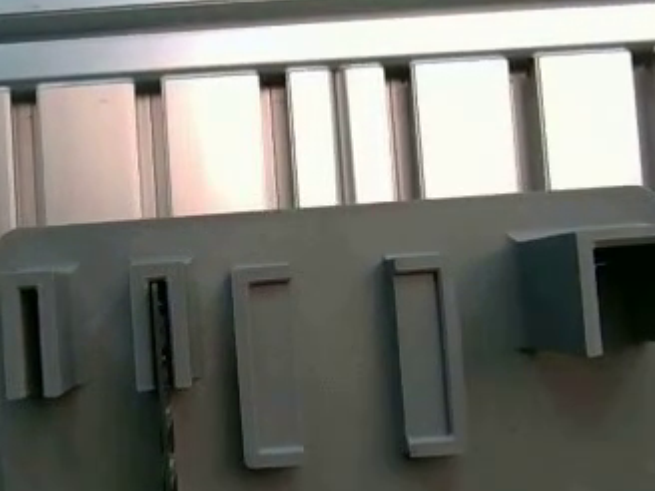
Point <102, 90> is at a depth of twenty-four centimetres.
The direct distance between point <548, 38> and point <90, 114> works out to fifteen centimetres.
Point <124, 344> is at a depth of twenty-three centimetres.
